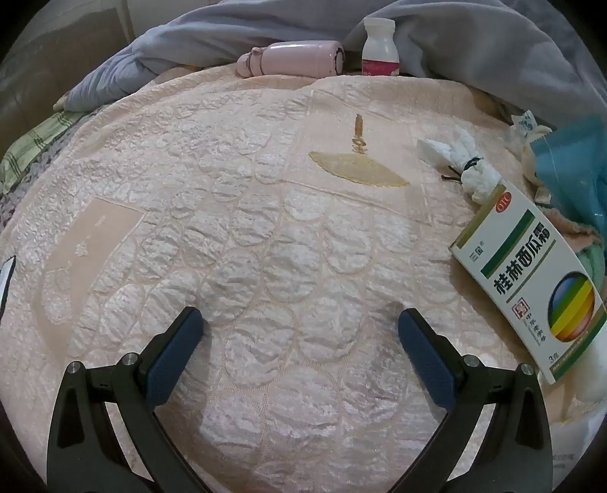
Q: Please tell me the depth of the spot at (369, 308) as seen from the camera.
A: ~10.0 cm
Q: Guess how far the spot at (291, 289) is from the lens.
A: ~10.6 cm
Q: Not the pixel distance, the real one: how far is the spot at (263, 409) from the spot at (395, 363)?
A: ~5.7 cm
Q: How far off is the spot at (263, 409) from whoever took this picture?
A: ~7.5 cm
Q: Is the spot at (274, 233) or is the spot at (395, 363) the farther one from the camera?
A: the spot at (274, 233)
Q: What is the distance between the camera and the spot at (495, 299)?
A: ~7.8 cm
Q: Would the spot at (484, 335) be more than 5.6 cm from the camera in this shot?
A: yes
